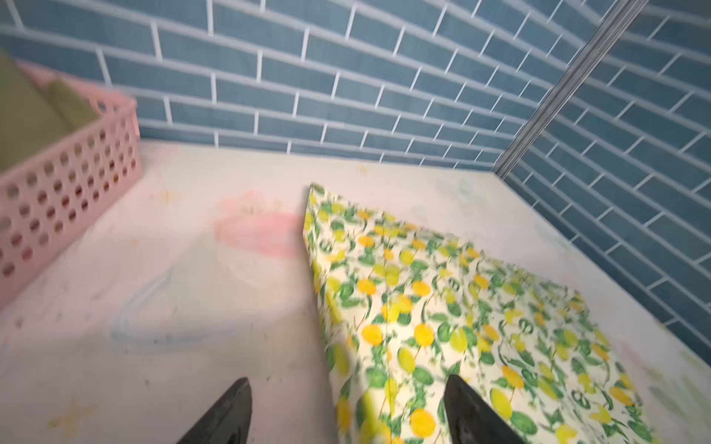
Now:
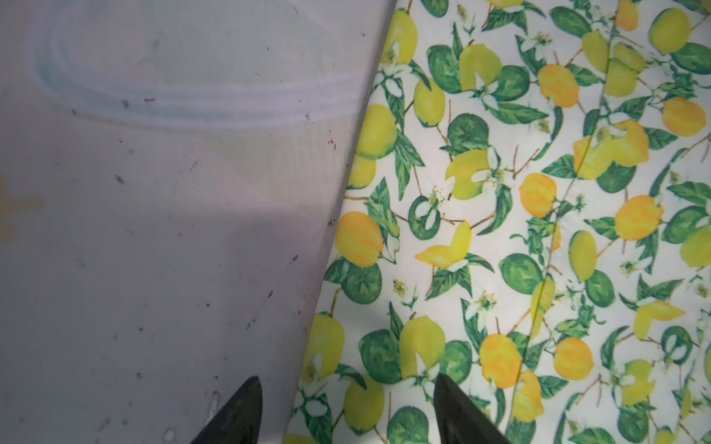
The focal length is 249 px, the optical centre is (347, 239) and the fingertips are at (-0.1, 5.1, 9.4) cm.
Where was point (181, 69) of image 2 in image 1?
[187, 319]
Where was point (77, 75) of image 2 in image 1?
[131, 332]
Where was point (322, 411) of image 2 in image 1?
out of view
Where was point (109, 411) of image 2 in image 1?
out of view
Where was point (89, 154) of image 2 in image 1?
[130, 372]
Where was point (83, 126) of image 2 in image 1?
[130, 357]
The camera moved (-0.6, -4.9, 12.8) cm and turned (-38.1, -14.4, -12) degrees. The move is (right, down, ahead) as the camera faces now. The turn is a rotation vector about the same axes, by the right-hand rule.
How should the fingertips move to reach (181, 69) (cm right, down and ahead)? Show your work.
Same point in image 1: (187, 319)
Lens distortion: small
Without the rotation = (187, 319) rotated by (38.1, 14.4, 12) degrees = (265, 120)
Parallax in x = 265 - 181 = 84 px
Pixels from centre = 265 - 347 = -82 px
Depth = (focal length * move right - pixels from centre * move ahead) / parallax = (249 * (-0.6) - (-82) * 12.8) / 84 = (-149.4 - (-1049.6)) / 84 = 900.2 / 84 = 10.7 cm
Right of the camera ~ -7.1 cm
Down from the camera ~ -6.8 cm
From the fingertips = (right, down, depth) - fingertips = (-7.1, -6.8, 10.7) - (-0.1, 5.1, 9.4) = (-7.0, -11.9, 1.3) cm
Would closing now pinch that exact spot? no
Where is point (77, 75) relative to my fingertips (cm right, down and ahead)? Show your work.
Same point in image 1: (131, 332)
Lens distortion: small
Without the rotation = (131, 332) rotated by (38.1, 14.4, 12) degrees = (222, 123)
Parallax in x = 222 - 77 = 145 px
Pixels from centre = 222 - 347 = -125 px
Depth = (focal length * move right - pixels from centre * move ahead) / parallax = (249 * (-0.6) - (-125) * 12.8) / 145 = (-149.4 - (-1600)) / 145 = 1450.6 / 145 = 10.0 cm
Right of the camera ~ -10.8 cm
Down from the camera ~ -6.2 cm
From the fingertips = (right, down, depth) - fingertips = (-10.8, -6.2, 10.0) - (-0.1, 5.1, 9.4) = (-10.7, -11.3, 0.6) cm
Would closing now pinch that exact spot? no
